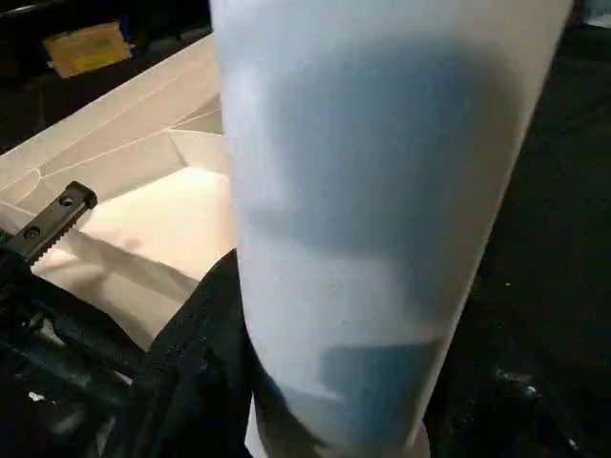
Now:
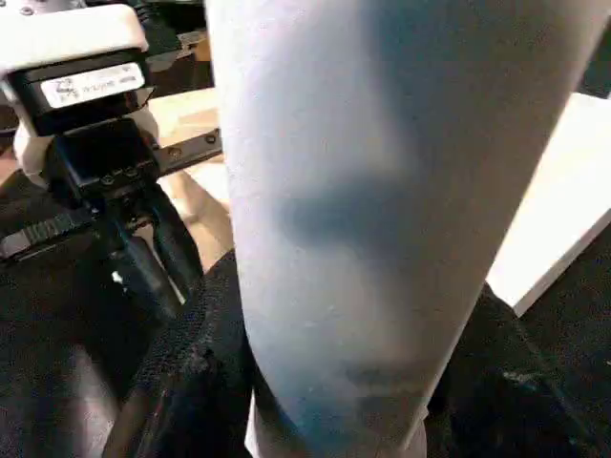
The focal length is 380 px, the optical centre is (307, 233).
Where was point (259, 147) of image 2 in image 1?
moved
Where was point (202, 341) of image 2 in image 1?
on the gripper
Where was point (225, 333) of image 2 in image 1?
on the gripper
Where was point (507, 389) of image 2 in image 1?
on the gripper
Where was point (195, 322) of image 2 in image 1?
on the gripper
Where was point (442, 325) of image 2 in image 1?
on the gripper
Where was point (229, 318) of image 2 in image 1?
on the gripper
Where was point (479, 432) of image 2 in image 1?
on the gripper
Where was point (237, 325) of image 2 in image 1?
on the gripper
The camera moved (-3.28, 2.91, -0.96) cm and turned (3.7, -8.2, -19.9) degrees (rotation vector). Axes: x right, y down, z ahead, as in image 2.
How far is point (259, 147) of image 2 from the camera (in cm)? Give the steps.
Match in image 1: it moved, so can't triangulate
Depth by eye ~ 4.7 cm
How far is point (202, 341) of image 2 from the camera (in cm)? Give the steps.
Match in image 1: it moves with the camera, so can't triangulate
Depth by eye ~ 6.5 cm
